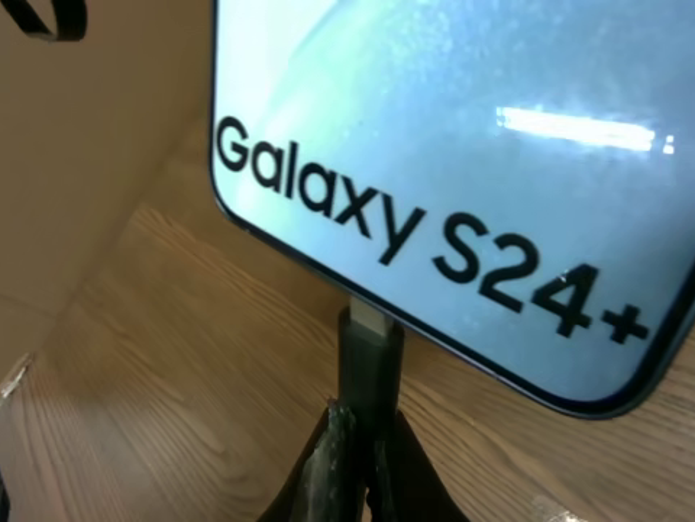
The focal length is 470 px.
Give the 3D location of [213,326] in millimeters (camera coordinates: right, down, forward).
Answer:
(-160, 79, 575)

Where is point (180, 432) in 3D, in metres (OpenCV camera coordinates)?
(-0.185, 0.191, 0.534)

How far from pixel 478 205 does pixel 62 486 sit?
726 millimetres

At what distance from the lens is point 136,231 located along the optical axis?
76.5 cm

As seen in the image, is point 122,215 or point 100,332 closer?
point 100,332

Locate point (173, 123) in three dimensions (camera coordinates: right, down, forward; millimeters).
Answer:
(-276, -218, 762)

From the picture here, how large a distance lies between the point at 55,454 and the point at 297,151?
29.11 inches

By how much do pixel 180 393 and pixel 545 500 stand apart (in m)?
0.410

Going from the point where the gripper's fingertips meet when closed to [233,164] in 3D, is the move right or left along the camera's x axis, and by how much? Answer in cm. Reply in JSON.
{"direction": "left", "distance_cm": 2.2}

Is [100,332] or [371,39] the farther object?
[100,332]

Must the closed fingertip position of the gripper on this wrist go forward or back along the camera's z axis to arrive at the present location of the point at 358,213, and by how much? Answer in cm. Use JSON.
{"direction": "back", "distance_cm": 3.6}

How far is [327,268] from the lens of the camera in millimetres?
64

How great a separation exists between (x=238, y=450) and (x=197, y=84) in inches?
22.38

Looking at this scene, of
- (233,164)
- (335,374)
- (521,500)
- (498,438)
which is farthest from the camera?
(335,374)

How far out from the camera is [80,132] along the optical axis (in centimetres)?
68.0

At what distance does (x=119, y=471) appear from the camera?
0.561 metres

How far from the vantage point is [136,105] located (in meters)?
0.716

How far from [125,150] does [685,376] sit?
2.455 feet

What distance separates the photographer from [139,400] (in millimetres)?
592

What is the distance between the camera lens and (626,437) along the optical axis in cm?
30.8

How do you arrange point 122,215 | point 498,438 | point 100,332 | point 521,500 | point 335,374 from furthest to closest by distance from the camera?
point 122,215 → point 100,332 → point 335,374 → point 498,438 → point 521,500

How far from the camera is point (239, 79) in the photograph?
0.062m

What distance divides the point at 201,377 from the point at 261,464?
0.459 feet

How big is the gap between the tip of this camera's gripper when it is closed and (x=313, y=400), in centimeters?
37.6

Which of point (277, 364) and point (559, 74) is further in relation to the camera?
point (277, 364)

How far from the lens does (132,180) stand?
0.756 meters

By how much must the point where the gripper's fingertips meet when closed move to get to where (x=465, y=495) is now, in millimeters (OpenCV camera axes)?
(83, 142, 253)
